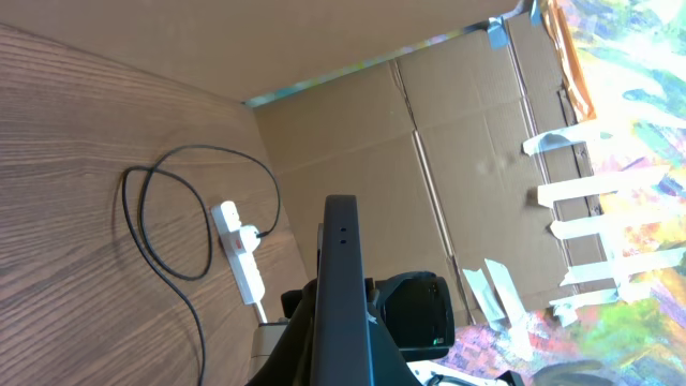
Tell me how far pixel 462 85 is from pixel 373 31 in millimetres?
335

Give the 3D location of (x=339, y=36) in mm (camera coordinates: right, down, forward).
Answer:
(-10, -327, 724)

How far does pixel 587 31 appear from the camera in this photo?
900 mm

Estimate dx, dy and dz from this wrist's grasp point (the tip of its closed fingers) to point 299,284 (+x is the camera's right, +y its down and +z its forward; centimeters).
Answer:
(-12.7, 22.9, 91.2)

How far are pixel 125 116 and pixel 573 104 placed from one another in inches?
40.66

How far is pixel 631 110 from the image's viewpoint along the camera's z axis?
90.8 centimetres

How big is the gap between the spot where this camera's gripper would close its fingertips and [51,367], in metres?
0.381

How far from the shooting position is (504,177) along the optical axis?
96.9 cm

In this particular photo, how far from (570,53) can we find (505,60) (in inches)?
6.49

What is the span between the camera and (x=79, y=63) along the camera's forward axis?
1.520 feet

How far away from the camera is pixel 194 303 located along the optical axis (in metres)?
0.545

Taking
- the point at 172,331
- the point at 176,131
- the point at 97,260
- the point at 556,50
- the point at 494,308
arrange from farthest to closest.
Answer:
the point at 494,308 → the point at 556,50 → the point at 176,131 → the point at 172,331 → the point at 97,260

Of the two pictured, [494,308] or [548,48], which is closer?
[548,48]

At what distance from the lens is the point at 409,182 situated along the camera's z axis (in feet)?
3.311

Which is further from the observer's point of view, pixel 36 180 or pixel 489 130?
pixel 489 130

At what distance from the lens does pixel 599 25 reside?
89.5cm

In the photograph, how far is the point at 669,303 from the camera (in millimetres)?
964

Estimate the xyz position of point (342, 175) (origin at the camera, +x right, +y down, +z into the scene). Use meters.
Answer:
(-0.005, -0.055, 1.037)

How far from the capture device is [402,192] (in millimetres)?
1016

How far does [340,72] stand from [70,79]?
0.668 metres

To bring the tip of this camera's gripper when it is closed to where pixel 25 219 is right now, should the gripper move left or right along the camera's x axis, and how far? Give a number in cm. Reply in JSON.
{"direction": "left", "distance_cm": 31.4}

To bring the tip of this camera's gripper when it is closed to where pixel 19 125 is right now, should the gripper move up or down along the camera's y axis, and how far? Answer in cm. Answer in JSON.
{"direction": "up", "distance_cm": 10.5}

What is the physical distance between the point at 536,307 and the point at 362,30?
893 mm

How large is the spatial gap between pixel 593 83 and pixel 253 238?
947mm

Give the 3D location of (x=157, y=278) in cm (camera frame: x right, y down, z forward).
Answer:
(-26.2, 11.8, 48.4)

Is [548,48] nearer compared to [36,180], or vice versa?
[36,180]

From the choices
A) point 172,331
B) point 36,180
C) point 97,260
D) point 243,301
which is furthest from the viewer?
point 243,301
